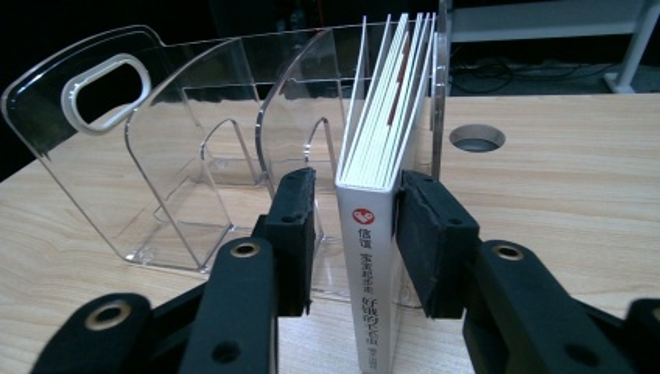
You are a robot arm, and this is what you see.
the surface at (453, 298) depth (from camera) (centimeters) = 7.8
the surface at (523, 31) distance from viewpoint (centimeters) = 147.9
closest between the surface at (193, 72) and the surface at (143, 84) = surface at (193, 72)
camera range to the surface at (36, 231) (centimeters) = 32.8
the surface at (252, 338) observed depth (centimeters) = 4.9
